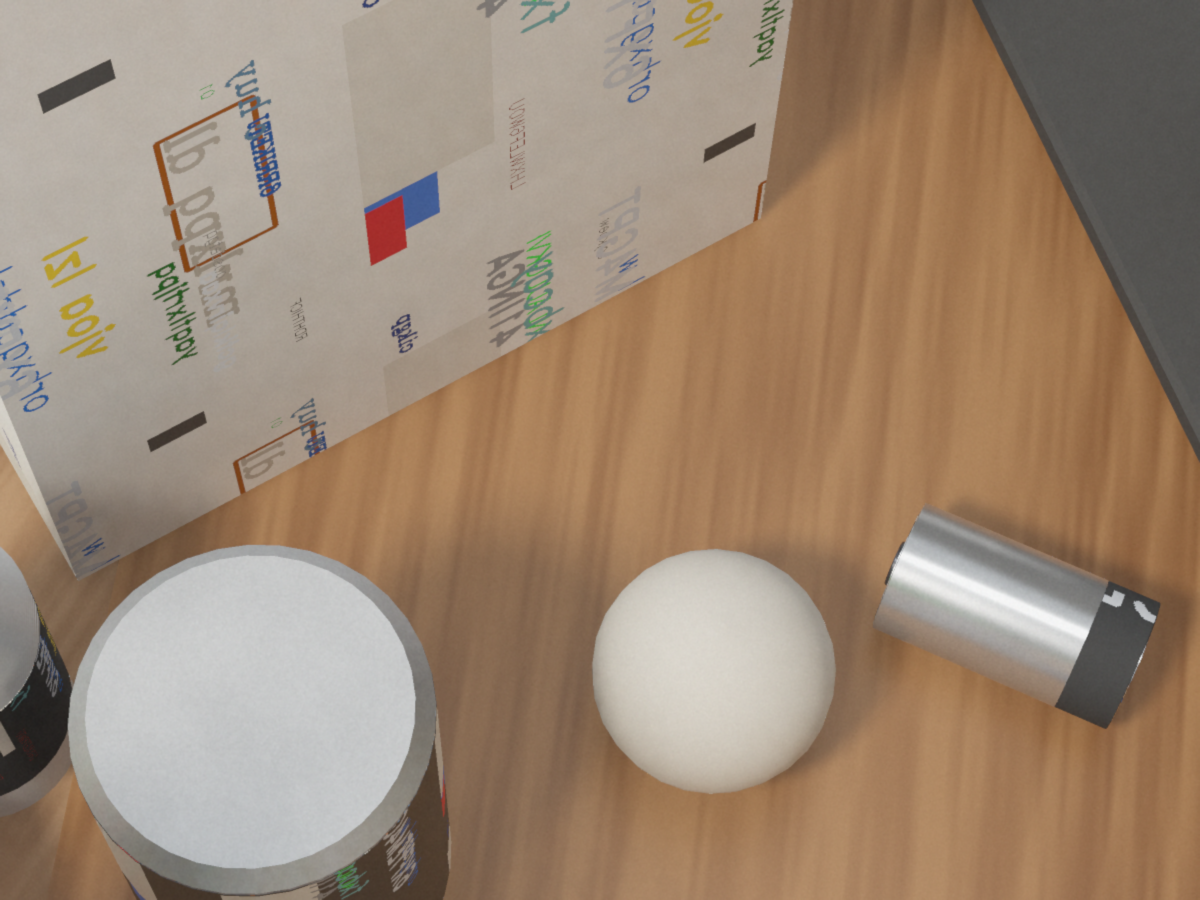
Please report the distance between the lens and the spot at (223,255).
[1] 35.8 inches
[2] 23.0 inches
[2]
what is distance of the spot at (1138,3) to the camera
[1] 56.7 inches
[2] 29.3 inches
[2]
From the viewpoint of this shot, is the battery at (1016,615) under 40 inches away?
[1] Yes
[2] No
[1]
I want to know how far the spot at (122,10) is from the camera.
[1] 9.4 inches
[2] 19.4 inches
[2]
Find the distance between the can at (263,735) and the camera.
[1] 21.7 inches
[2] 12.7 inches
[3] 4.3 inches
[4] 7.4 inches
[1]
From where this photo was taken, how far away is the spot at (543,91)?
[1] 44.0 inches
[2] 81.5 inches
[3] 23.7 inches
[3]
